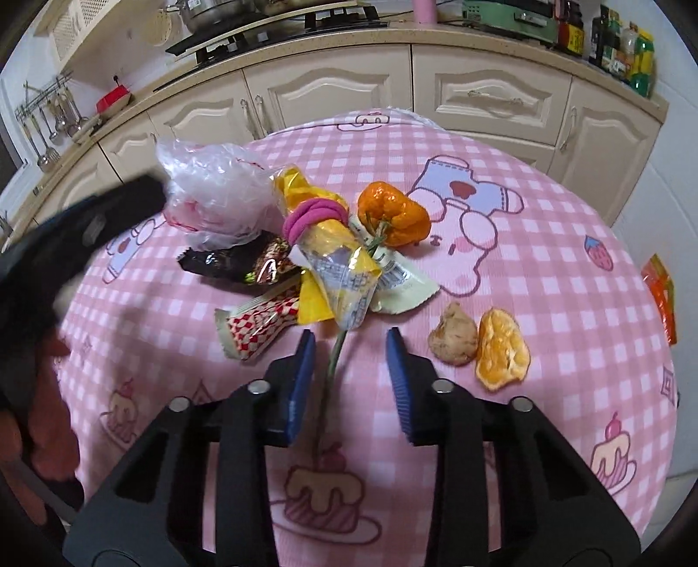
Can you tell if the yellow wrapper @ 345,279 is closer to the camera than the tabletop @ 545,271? yes
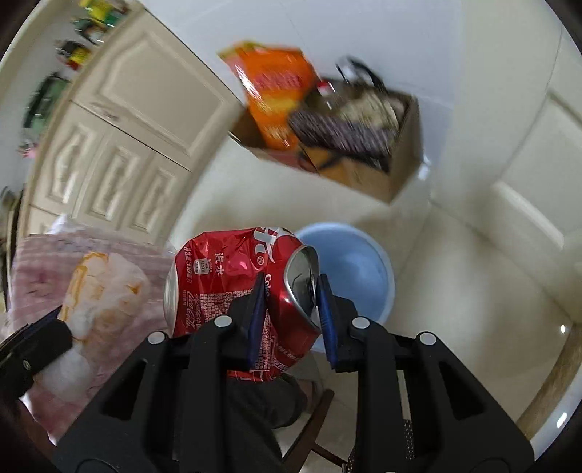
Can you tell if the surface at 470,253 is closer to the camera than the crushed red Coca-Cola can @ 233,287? no
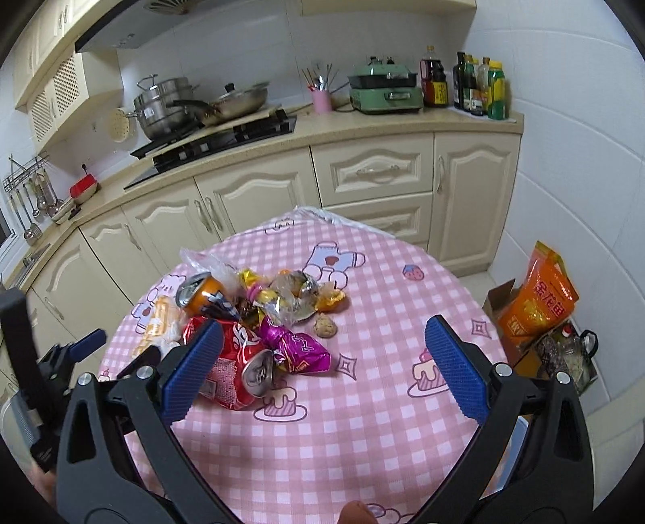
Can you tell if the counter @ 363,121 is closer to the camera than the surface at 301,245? no
